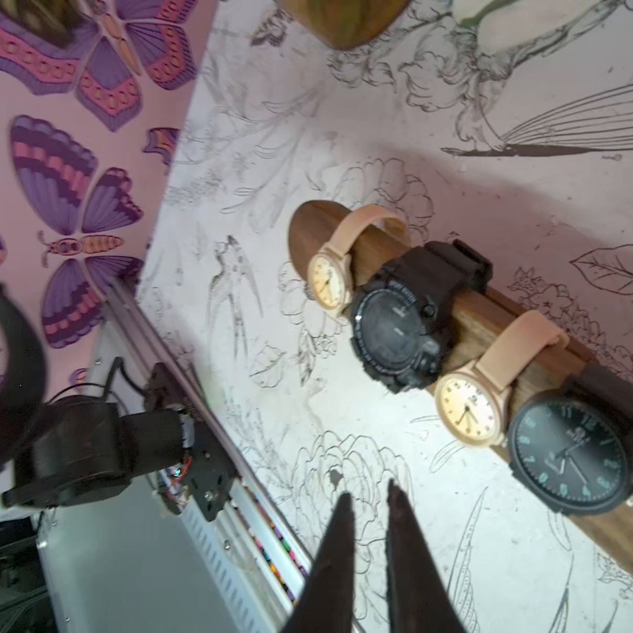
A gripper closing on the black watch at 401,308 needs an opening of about 4 centimetres.
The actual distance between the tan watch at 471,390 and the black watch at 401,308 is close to 4 centimetres.
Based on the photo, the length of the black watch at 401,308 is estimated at 7 centimetres.
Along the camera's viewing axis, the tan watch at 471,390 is 15 centimetres out.
